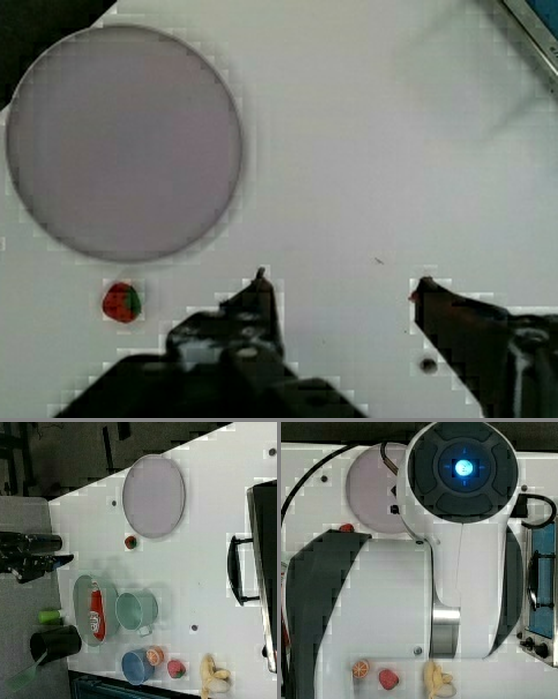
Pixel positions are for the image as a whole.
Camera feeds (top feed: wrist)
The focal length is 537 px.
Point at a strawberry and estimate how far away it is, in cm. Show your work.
Position in the image: (122, 302)
Endpoints: (102, 302), (140, 302)
Span in pixels = 140 - 102 = 38 px
True span ≈ 3.8 cm
Distance from the camera = focal length * true span / span in pixels = 537 * 3.8 / 38 = 53.7 cm
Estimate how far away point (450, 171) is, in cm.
55.1
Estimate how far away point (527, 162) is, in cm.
55.4
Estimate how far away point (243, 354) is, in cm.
10.9
